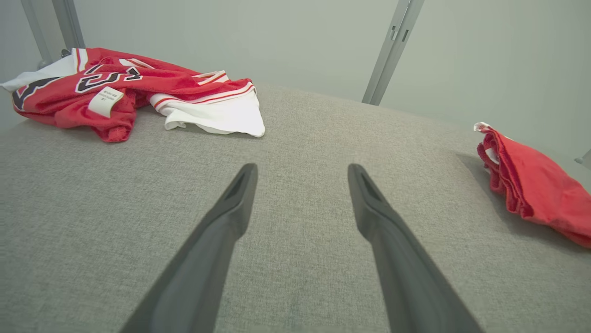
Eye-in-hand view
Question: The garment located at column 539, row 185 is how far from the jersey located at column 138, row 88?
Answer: approx 465 millimeters

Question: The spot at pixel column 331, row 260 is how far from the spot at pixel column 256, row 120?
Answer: approx 186 millimeters

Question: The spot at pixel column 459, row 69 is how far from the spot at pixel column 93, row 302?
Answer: approx 866 millimeters

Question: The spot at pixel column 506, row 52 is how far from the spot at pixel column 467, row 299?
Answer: approx 751 millimeters

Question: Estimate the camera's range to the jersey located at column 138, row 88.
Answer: Looks like 251 millimeters.

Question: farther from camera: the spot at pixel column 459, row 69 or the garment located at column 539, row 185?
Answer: The spot at pixel column 459, row 69, I'd say.

